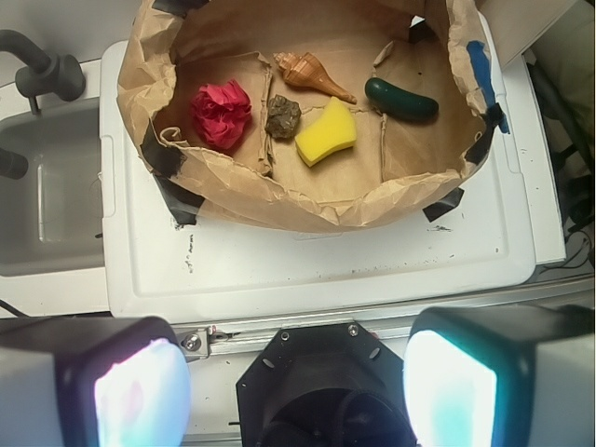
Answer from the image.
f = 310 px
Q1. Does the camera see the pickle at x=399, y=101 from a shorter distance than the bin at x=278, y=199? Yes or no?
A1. No.

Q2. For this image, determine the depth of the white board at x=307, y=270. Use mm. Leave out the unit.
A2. 280

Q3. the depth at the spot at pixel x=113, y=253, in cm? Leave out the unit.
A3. 28.7

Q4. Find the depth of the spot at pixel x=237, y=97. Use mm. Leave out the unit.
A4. 249

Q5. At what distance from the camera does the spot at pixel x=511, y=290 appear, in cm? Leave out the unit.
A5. 27.2

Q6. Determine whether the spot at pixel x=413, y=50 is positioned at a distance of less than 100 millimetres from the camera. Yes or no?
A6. No.

